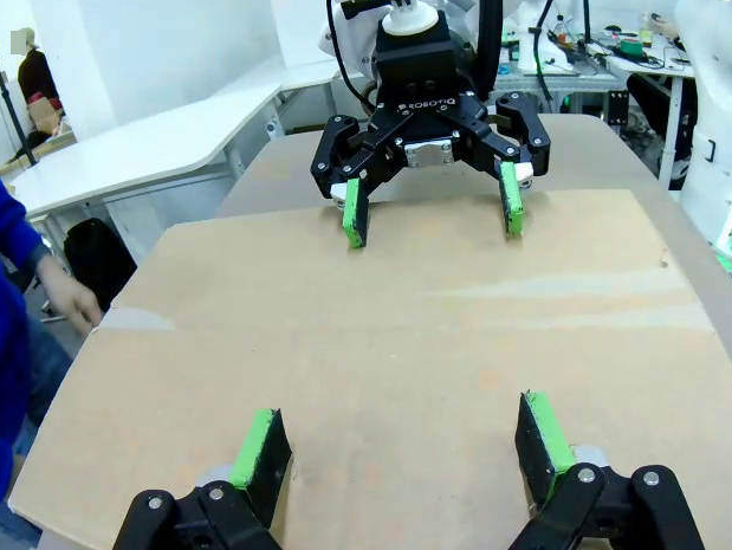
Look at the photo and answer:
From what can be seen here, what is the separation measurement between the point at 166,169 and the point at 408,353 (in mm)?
755

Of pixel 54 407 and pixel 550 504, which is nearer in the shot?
pixel 550 504

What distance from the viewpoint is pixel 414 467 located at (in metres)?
0.131

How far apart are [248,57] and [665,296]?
2.803 metres

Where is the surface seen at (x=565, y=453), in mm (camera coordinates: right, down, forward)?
(53, 47, 99)

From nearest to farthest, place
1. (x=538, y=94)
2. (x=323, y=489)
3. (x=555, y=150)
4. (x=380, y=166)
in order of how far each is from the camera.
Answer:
1. (x=323, y=489)
2. (x=380, y=166)
3. (x=555, y=150)
4. (x=538, y=94)

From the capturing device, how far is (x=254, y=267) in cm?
23.4

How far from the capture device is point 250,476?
4.02 inches

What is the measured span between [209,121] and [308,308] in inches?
36.88

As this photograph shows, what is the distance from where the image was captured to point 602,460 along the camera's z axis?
0.094 m

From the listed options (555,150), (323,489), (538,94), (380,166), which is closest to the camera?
(323,489)

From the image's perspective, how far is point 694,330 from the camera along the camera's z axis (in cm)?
14.7

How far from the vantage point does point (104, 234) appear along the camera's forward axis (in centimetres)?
152.9

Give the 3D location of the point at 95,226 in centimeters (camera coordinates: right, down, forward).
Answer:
(-109.5, -20.0, 149.3)

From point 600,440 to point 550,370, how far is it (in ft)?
0.114

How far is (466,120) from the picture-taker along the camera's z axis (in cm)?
25.1

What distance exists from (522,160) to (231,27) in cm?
256.3

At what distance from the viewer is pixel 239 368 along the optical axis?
0.177m

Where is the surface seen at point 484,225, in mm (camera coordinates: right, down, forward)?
(68, -29, 240)

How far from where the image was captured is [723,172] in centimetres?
45.5

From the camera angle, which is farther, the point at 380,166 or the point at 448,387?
the point at 380,166

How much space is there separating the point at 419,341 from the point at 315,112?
3119mm
